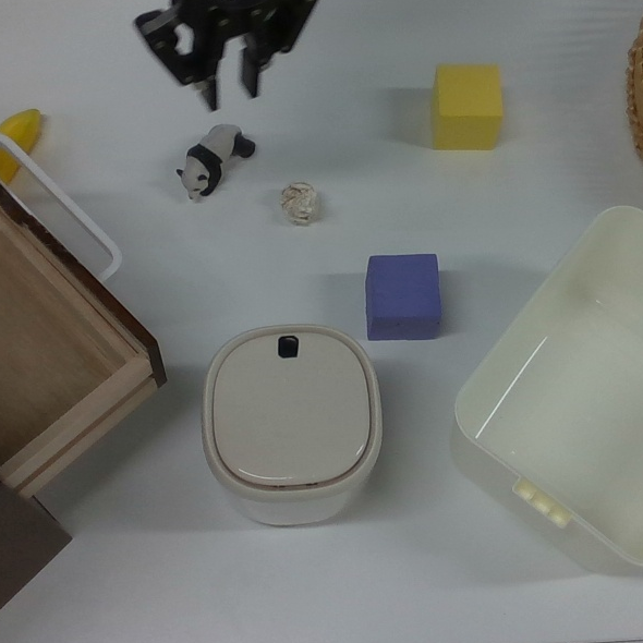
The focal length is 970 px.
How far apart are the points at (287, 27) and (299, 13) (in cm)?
1.5
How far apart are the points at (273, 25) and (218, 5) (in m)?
0.104
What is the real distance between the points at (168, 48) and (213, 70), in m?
0.050
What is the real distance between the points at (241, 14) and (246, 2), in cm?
4.7
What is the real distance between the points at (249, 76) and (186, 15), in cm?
10.5
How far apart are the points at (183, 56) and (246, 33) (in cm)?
5.0
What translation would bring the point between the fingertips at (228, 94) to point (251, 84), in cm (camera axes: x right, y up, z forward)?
1.9, 0.6, -0.9
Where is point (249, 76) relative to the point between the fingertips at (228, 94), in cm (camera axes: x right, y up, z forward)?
1.7, 1.2, -1.2
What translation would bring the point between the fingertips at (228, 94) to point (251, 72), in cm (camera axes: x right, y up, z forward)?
2.0, 1.3, -2.0
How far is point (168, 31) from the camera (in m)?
0.672
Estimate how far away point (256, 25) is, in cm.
69.2
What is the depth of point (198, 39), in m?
0.702
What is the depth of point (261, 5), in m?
0.676
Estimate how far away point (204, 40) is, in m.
0.703
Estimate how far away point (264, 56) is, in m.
0.731
